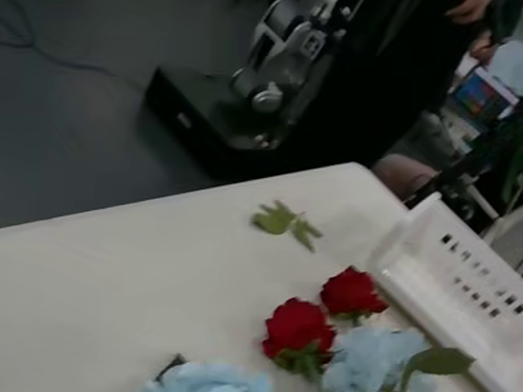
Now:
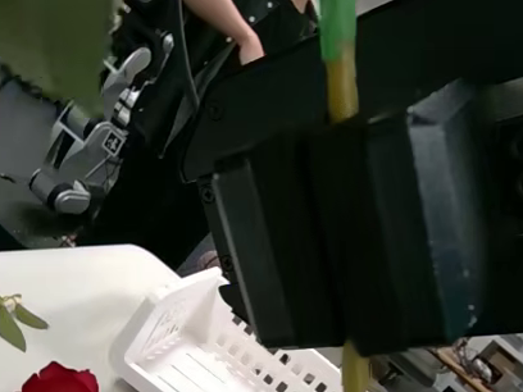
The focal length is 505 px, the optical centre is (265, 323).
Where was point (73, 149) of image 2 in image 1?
[274, 51]
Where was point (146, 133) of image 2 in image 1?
[357, 45]
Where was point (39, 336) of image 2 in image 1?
[319, 242]
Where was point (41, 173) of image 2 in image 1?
[243, 74]
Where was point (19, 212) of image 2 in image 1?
[221, 110]
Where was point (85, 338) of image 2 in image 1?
[344, 246]
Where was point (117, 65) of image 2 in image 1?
out of view
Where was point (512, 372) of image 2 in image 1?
out of view
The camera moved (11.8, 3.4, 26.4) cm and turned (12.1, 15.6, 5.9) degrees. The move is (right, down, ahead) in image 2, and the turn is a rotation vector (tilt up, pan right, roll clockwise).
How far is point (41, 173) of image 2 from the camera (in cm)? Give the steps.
In image 1: (243, 74)
Lens distortion: small
Without the rotation = (243, 74) rotated by (-12.1, -15.6, -5.9) degrees = (87, 197)
Parallax in x = 87 − 41 = 46 px
Pixels from centre = 87 − 265 = -178 px
Depth = (focal length × move right − pixels from centre × move ahead) ÷ parallax = (505 × 11.8 − (-178) × 26.4) ÷ 46 = (5959 − (-4699.2)) ÷ 46 = 10658.2 ÷ 46 = 231.7 cm
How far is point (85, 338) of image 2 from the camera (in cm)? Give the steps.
In image 1: (344, 246)
Lens distortion: small
Without the rotation = (344, 246) rotated by (-12.1, -15.6, -5.9) degrees = (202, 353)
Parallax in x = 202 − 85 = 117 px
Pixels from centre = 202 − 265 = -63 px
Depth = (focal length × move right − pixels from centre × move ahead) ÷ parallax = (505 × 11.8 − (-63) × 26.4) ÷ 117 = (5959 − (-1663.2)) ÷ 117 = 7622.2 ÷ 117 = 65.1 cm
